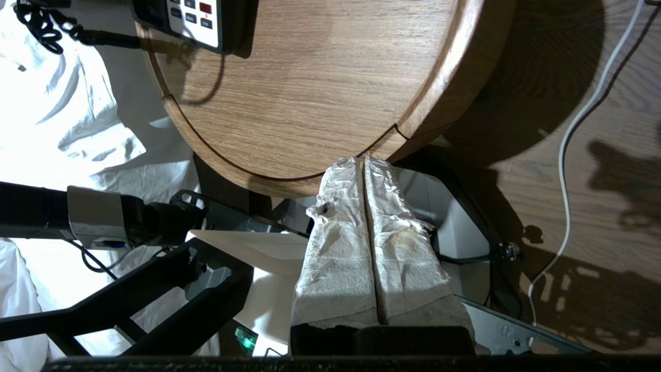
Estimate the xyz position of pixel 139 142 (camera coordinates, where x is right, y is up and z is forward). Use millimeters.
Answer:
(-389, 93, 669)

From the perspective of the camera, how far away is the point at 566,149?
67.2 centimetres

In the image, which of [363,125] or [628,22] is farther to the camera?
[628,22]

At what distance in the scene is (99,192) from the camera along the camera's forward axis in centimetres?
51.0

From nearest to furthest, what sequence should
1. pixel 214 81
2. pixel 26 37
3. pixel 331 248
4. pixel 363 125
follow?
pixel 331 248, pixel 363 125, pixel 214 81, pixel 26 37

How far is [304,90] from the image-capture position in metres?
0.277

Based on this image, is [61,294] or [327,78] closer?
[327,78]

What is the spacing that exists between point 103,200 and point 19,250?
3.071ft

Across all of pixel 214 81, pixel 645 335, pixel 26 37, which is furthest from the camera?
pixel 645 335

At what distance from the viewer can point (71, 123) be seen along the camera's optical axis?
1.996ft

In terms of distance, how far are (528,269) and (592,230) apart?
0.535 ft

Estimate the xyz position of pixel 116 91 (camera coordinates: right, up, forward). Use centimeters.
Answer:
(-41.8, 19.0, 63.9)

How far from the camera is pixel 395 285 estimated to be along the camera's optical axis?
81 mm

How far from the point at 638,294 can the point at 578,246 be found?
0.138m

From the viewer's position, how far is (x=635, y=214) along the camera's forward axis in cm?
63.7

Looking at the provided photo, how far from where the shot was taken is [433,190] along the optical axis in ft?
2.017

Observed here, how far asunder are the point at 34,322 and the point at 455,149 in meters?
0.787

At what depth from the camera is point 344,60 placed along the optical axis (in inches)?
9.90

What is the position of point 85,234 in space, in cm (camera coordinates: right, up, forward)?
(-35.7, -6.7, 47.9)

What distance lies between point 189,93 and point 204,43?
8.6cm

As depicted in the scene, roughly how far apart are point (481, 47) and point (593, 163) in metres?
0.600

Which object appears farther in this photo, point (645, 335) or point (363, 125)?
point (645, 335)

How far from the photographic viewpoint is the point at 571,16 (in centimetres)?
61.0
